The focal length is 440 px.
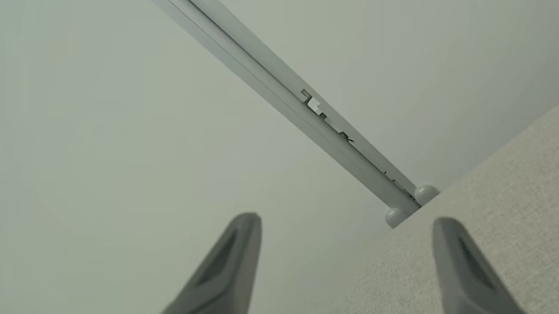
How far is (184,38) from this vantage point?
0.71m

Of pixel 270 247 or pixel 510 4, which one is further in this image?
pixel 270 247

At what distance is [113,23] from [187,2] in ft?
0.41

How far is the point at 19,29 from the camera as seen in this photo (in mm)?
763

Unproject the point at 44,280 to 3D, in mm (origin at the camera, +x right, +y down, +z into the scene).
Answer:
(-516, 275, 1031)

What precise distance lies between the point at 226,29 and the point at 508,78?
42.4 cm

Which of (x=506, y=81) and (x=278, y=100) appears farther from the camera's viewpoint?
(x=278, y=100)

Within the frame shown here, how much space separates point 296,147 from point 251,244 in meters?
0.66

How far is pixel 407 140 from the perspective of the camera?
0.70 meters

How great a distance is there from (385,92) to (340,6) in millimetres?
141

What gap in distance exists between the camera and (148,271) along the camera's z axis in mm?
958

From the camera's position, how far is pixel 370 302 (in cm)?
36.9

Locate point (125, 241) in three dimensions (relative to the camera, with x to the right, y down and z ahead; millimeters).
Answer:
(-308, 172, 930)

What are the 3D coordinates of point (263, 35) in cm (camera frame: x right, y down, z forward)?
(-2.1, -17.8, 68.0)

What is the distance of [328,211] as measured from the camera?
2.614 feet

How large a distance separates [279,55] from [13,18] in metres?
0.41

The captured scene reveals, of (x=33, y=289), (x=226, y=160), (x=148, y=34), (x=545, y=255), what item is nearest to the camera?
(x=545, y=255)

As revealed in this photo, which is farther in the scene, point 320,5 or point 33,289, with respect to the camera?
point 33,289

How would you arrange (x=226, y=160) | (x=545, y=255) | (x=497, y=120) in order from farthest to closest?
1. (x=226, y=160)
2. (x=497, y=120)
3. (x=545, y=255)

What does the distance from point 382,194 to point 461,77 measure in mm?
239

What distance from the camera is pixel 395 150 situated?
2.350 ft

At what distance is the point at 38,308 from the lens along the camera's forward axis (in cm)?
108.1

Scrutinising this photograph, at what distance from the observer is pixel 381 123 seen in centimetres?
70.0
